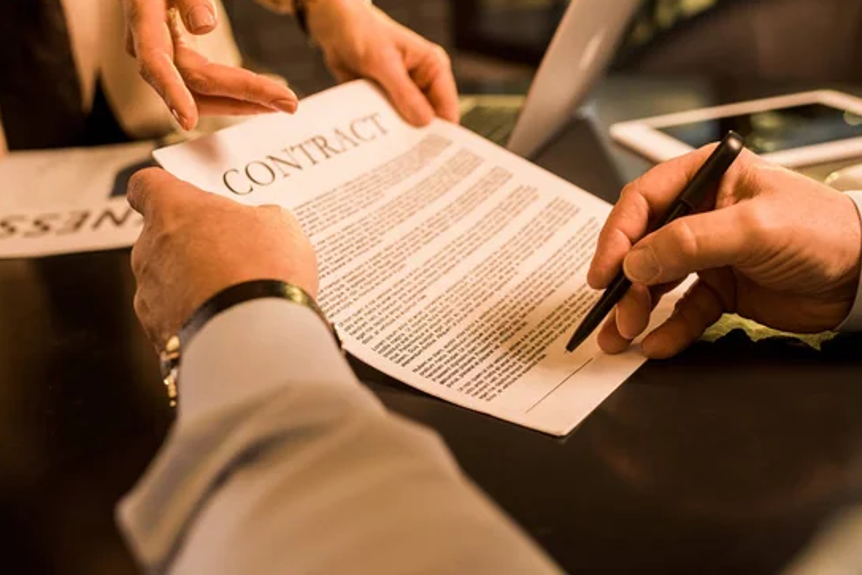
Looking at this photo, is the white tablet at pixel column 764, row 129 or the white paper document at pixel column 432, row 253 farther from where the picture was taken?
The white tablet.
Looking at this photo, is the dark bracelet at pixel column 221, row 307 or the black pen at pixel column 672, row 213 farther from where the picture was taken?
The black pen.
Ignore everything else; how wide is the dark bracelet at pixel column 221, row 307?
6.5 centimeters.
